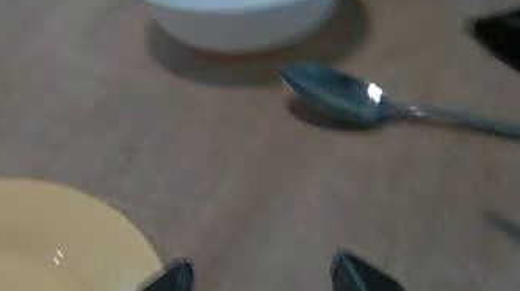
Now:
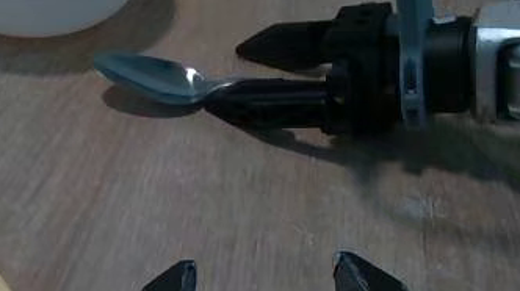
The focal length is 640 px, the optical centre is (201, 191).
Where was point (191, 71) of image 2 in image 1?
[373, 89]
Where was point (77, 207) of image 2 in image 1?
[242, 209]
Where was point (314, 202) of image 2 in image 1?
[485, 230]
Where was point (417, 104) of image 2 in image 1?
moved
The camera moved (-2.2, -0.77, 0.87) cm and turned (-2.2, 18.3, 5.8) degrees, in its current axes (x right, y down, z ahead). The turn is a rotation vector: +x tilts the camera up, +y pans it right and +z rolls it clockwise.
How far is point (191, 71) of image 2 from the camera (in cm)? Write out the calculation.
In image 1: (373, 89)
Lens distortion: small
Corrected for the turn = (373, 89) rotated by (2.2, -18.3, -5.8) degrees = (153, 61)
Shift in x = 153 - 191 = -38 px
Pixels from centre = 153 - 201 = -48 px
Depth = (focal length * move right - pixels from centre * move ahead) / shift = (640 * (-2.2) - (-48) * 0.87) / (-38) = (-1408 - (-41.76)) / (-38) = -1366.24 / (-38) = 36.0 cm
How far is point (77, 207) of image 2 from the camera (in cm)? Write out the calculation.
In image 1: (242, 209)
Lens distortion: small
Corrected for the turn = (242, 209) rotated by (2.2, -18.3, -5.8) degrees = (35, 191)
Shift in x = 35 - 77 = -42 px
Pixels from centre = 35 - 201 = -166 px
Depth = (focal length * move right - pixels from centre * move ahead) / shift = (640 * (-2.2) - (-166) * 0.87) / (-42) = (-1408 - (-144.42)) / (-42) = -1263.58 / (-42) = 30.1 cm
